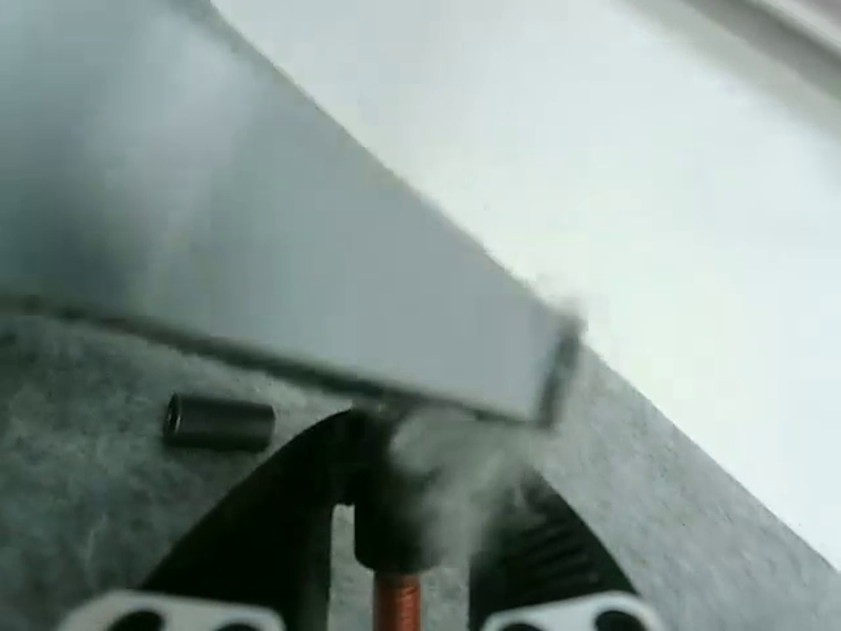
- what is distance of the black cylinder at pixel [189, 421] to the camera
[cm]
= 18.9
